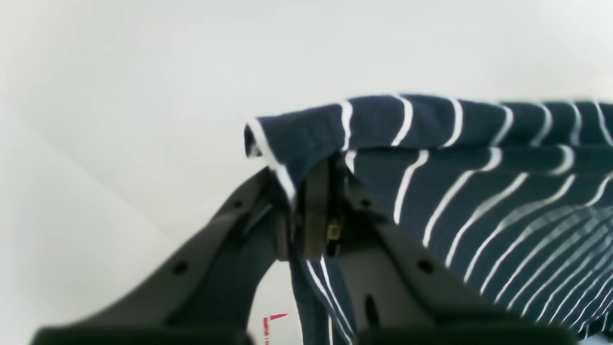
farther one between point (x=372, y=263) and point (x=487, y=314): point (x=372, y=263)
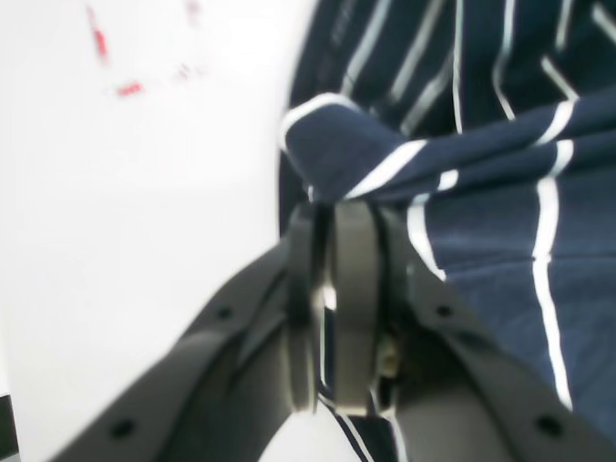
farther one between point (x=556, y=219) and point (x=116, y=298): point (x=116, y=298)
